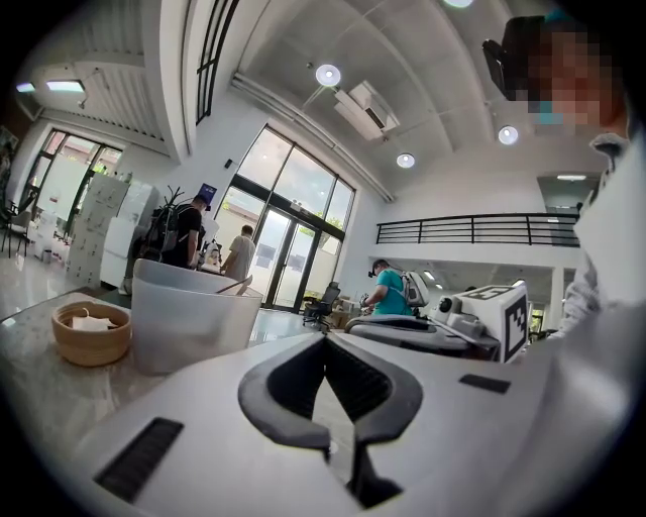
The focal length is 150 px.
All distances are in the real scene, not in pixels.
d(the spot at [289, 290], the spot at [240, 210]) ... 2.3 meters
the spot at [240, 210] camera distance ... 3.1 meters
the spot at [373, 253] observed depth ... 5.2 meters
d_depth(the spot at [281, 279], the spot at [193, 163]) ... 1.6 meters
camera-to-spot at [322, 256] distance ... 4.5 meters
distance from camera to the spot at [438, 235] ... 3.8 meters
